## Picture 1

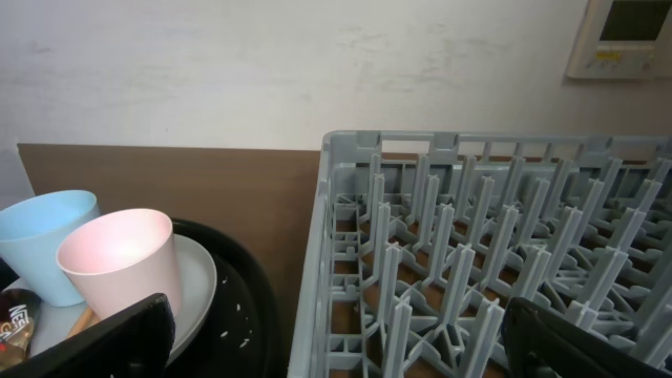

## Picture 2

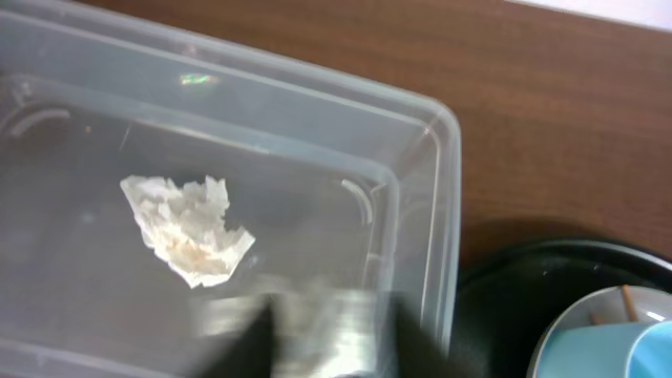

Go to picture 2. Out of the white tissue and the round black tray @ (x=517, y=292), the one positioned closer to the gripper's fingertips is the white tissue.
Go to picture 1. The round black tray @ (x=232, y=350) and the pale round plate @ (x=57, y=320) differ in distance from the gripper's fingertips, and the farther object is the pale round plate.
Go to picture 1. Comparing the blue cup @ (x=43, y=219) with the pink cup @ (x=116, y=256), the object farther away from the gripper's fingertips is the blue cup.
